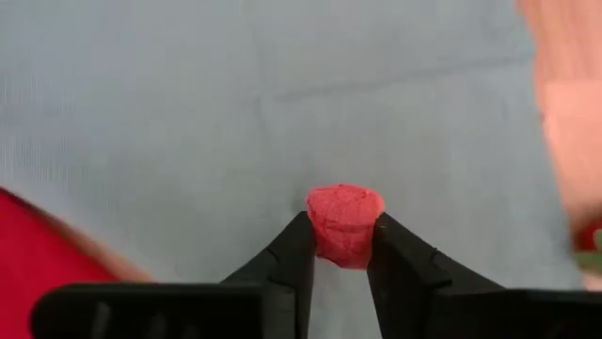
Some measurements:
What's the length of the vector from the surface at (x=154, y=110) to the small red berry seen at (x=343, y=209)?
Straight line: 77 millimetres.
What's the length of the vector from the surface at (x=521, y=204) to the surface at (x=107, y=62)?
Straight line: 169 millimetres.
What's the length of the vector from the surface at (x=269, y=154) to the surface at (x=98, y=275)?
Straight line: 71 millimetres.
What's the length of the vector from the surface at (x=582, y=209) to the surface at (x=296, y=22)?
Straight line: 140 millimetres.
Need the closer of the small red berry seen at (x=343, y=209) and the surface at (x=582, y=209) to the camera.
That's the small red berry seen at (x=343, y=209).
